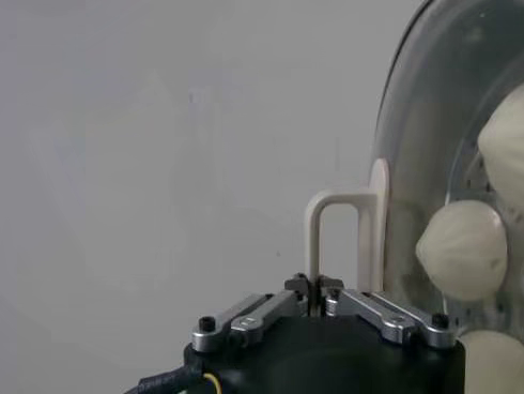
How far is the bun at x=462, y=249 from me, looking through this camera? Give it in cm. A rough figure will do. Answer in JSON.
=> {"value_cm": 25}
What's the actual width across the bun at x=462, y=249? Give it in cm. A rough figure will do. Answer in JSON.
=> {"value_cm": 7}
